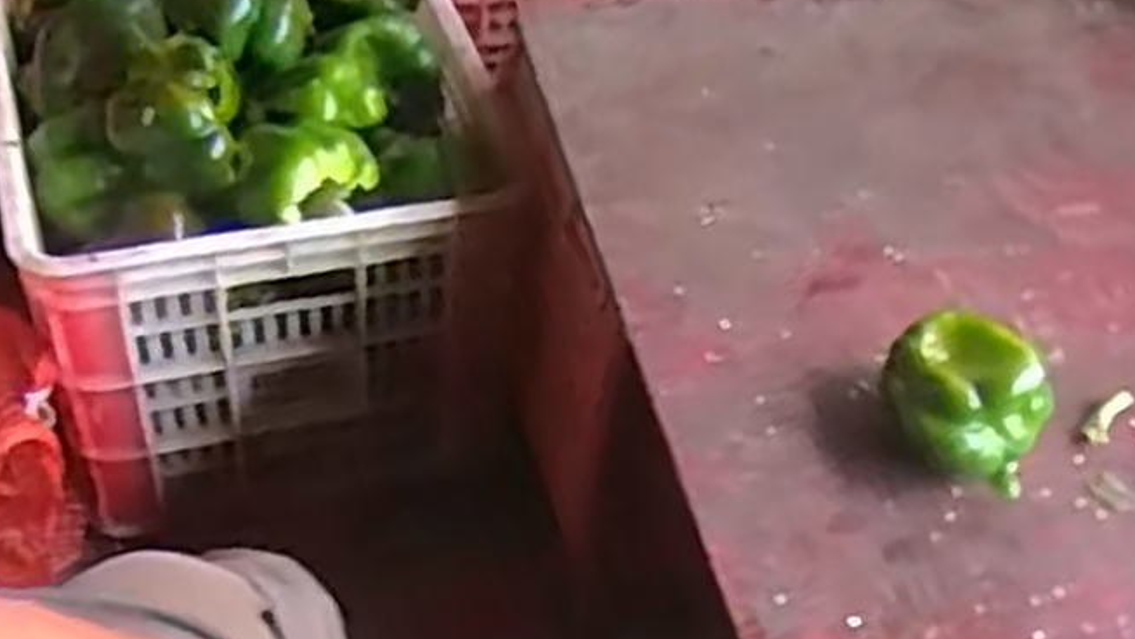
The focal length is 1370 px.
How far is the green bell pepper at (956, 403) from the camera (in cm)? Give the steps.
Endpoints: (884, 360), (1045, 425)
Actual size ≈ 8.9 cm
Size in pixels = sqrt((1045 - 884)^2 + (425 - 360)^2) = 174 px
Depth = focal length * actual size / size in pixels = 1370 * 8.9 / 174 = 70.1 cm
